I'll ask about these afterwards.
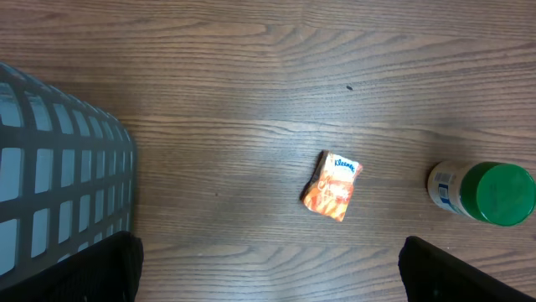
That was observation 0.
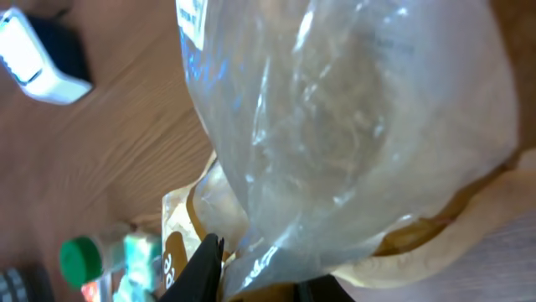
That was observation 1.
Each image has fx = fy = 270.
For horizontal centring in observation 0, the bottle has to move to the left.
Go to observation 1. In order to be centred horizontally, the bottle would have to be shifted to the right.
